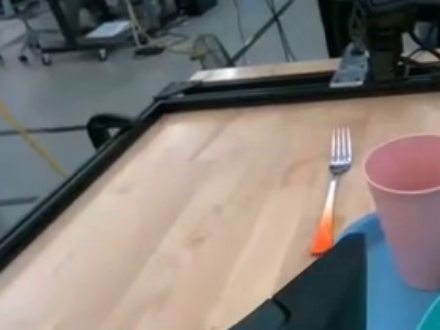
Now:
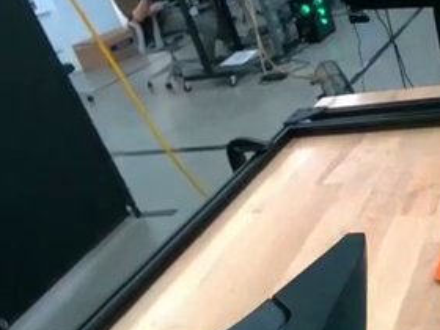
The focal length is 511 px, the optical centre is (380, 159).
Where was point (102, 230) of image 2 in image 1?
out of view
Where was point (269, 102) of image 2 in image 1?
[144, 79]
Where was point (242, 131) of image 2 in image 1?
[107, 107]
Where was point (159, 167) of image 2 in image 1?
[11, 149]
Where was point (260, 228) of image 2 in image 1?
[125, 210]
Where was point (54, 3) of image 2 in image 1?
out of view
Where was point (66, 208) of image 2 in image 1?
out of view
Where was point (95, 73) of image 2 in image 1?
out of view
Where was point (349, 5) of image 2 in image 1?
out of view
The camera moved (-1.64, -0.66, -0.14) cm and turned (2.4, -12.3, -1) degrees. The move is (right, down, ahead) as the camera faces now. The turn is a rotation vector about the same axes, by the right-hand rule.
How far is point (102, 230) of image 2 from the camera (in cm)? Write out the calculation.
Match in image 1: out of view, so can't triangulate
Depth: about 263.5 cm
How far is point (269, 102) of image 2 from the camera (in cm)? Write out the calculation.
Match in image 1: (144, 79)
Lens distortion: small
With the camera's turn undone = (144, 79) rotated by (-2.4, 12.3, 1) degrees = (269, 103)
Parallax in y = 103 - 102 = 1 px, too small to triangulate
Depth: about 416.8 cm
